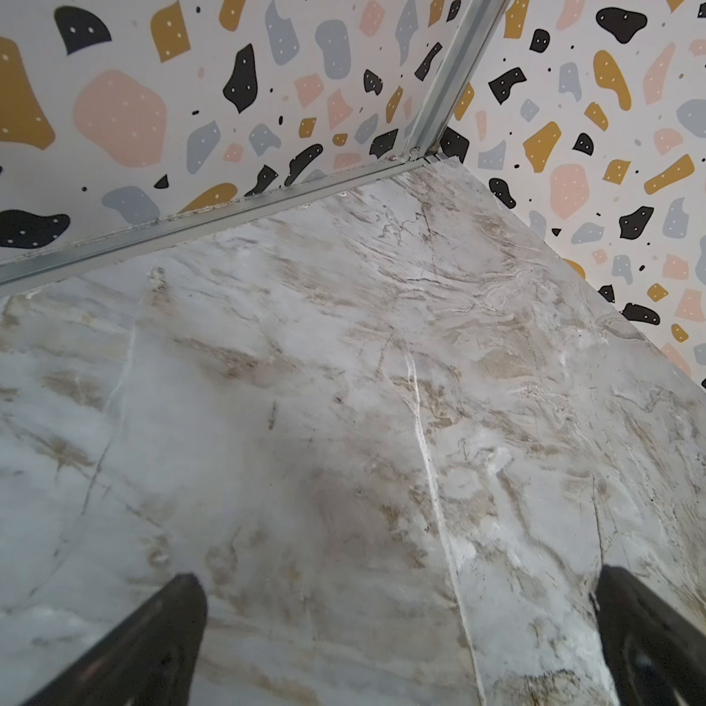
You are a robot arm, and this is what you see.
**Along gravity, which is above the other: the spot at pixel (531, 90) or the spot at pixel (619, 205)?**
It's the spot at pixel (531, 90).

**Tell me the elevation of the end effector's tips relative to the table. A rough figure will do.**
I'd estimate 4 in.

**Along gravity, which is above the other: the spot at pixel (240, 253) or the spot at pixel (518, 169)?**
The spot at pixel (518, 169) is higher.

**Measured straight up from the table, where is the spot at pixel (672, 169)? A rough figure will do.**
It's 5 in up.

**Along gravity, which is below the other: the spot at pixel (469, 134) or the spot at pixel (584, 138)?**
It's the spot at pixel (469, 134).

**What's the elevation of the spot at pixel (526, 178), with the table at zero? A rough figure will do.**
Its height is 1 in.

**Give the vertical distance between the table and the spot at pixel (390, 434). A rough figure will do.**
It's 0 in up.

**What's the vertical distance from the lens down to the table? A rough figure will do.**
The camera is at 8 in.

